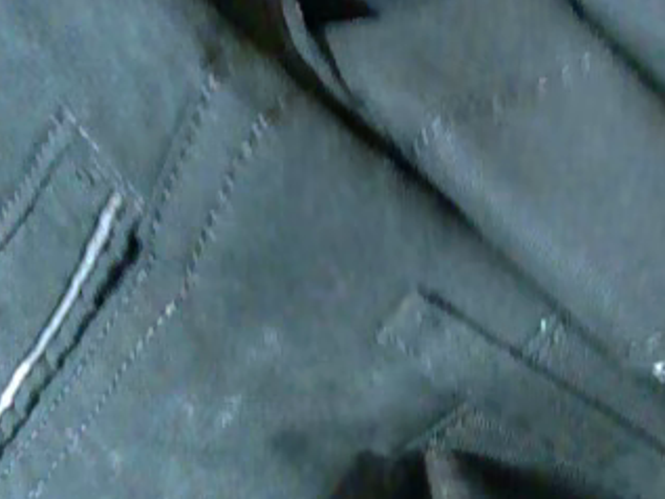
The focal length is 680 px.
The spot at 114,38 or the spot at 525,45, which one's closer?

the spot at 525,45

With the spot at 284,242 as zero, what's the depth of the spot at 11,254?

about 0.051 metres

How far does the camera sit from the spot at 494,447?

about 0.093 metres

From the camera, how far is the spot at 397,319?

about 0.104 metres

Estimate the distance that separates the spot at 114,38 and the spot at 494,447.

about 0.105 metres

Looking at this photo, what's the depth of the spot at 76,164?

about 0.149 metres

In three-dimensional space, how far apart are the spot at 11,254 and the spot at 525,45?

about 0.127 metres

